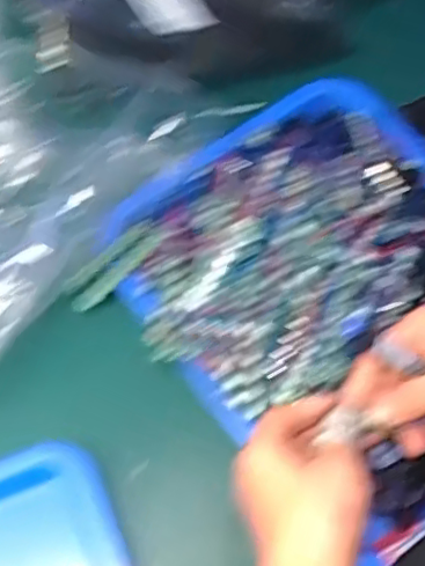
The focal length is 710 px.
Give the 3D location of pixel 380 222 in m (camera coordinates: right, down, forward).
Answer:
(0.141, -0.050, 0.592)

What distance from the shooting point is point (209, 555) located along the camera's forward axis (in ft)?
1.941

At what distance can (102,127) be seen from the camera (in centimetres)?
65.1

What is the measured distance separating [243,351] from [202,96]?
26.7 centimetres

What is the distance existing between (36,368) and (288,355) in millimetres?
220

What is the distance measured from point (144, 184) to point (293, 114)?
0.520 feet

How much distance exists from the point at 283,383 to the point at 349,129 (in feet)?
0.831

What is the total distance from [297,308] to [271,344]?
0.114 ft

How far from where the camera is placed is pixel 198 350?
537mm

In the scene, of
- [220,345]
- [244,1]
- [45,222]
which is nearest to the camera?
[220,345]

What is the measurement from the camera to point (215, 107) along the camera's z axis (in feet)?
2.301

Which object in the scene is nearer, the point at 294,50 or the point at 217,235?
the point at 217,235

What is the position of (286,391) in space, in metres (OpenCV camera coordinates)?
(0.057, 0.084, 0.537)

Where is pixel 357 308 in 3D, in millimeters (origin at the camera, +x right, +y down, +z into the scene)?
(114, 21, 553)

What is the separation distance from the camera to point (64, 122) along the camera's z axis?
64.9 cm

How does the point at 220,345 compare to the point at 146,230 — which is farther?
the point at 146,230

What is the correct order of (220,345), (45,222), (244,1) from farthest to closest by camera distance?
1. (244,1)
2. (45,222)
3. (220,345)

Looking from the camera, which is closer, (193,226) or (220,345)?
(220,345)

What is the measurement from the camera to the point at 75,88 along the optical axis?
0.648 m

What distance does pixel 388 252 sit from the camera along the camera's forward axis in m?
0.567

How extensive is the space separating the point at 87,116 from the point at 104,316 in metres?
0.185

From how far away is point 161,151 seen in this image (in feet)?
2.094

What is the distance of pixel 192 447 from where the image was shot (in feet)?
2.028
